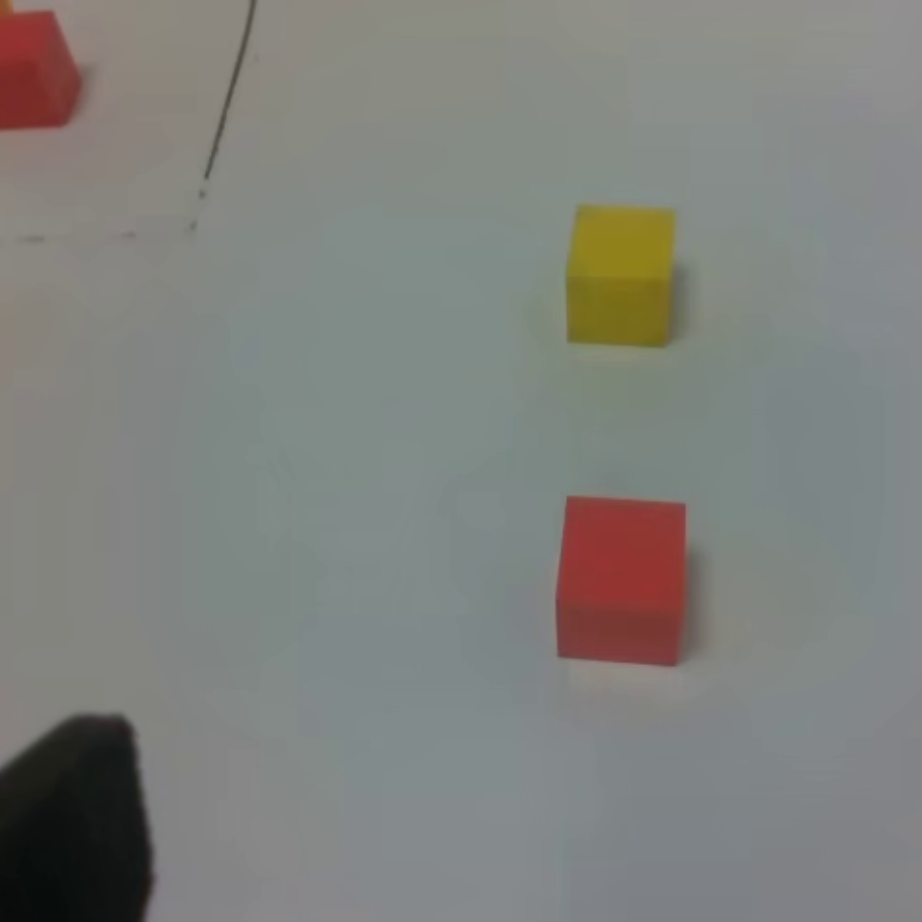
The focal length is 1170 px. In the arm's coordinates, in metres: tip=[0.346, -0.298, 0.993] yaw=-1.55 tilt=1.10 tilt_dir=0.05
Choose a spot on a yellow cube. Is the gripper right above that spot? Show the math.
Yellow cube: at (621, 277)
Going straight down, the gripper lands: below the image
Error right in the image ~ 0.043 m
Error up in the image ~ 0.293 m
Image right, in the arm's axes = (cos(yaw), sin(yaw)) = (cos(-1.55), sin(-1.55)) = (0.021, -1.000)
Image up, in the arm's axes = (-sin(yaw), cos(yaw)) = (1.000, 0.021)
Move = error right * image right + error up * image up = 0.043 * (0.021, -1.000) + 0.293 * (1.000, 0.021) = (0.294, -0.037) m
New position = tip + move = (0.346, -0.298) + (0.294, -0.037) = (0.640, -0.335) m
Length of the move = sqrt(0.294**2 + (-0.037)**2) = 0.296 m
Lined up (within 0.02 m)? 0.296 >= 0.02, so no
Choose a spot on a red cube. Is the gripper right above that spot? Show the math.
Red cube: at (621, 577)
Going straight down, the gripper lands: below the image
Error right in the image ~ 0.033 m
Error up in the image ~ 0.158 m
Image right, in the arm's axes = (cos(yaw), sin(yaw)) = (cos(-1.55), sin(-1.55)) = (0.021, -1.000)
Image up, in the arm's axes = (-sin(yaw), cos(yaw)) = (1.000, 0.021)
Move = error right * image right + error up * image up = 0.033 * (0.021, -1.000) + 0.158 * (1.000, 0.021) = (0.159, -0.030) m
New position = tip + move = (0.346, -0.298) + (0.159, -0.030) = (0.505, -0.328) m
Length of the move = sqrt(0.159**2 + (-0.030)**2) = 0.162 m
Lined up (within 0.02 m)? 0.162 >= 0.02, so no
